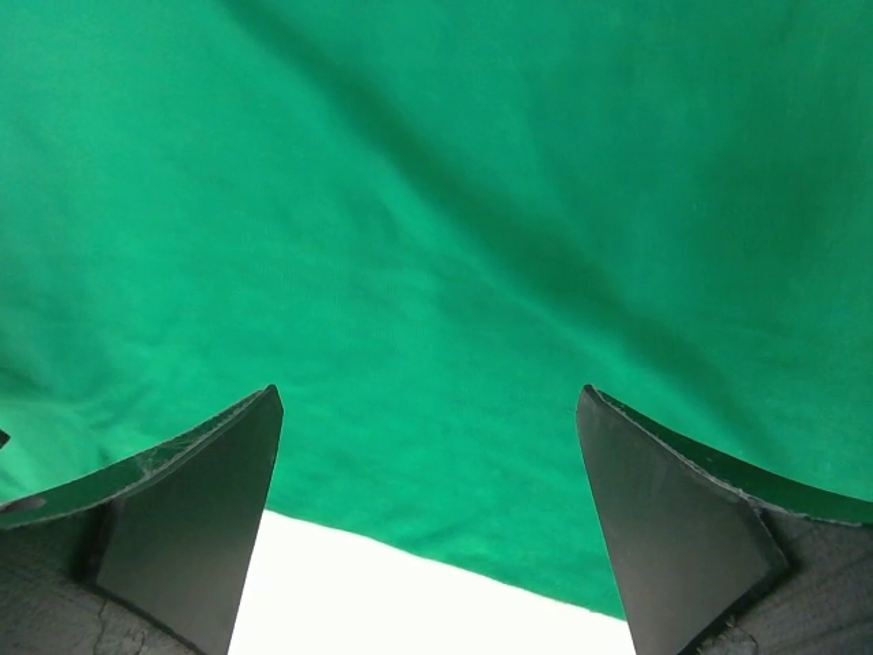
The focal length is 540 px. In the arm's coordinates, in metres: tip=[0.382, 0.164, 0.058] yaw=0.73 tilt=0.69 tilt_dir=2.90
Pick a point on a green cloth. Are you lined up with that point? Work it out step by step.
Green cloth: at (431, 217)
Where the gripper would land if it went straight down: (484, 350)
Error right in the image ≈ -0.020 m
Error up in the image ≈ 0.046 m
Image right, in the arm's axes = (cos(yaw), sin(yaw)) = (cos(0.73), sin(0.73)) = (0.745, 0.667)
Image up, in the arm's axes = (-sin(yaw), cos(yaw)) = (-0.667, 0.745)
Move = error right × image right + error up × image up = -0.020 × (0.745, 0.667) + 0.046 × (-0.667, 0.745) = (-0.046, 0.021) m
New position = tip + move = (0.382, 0.164) + (-0.046, 0.021) = (0.336, 0.185) m
Length of the move = √((-0.046)² + 0.021²) = 0.051 m
Lined up (within 0.02 m)? 0.051 ≥ 0.02, so no
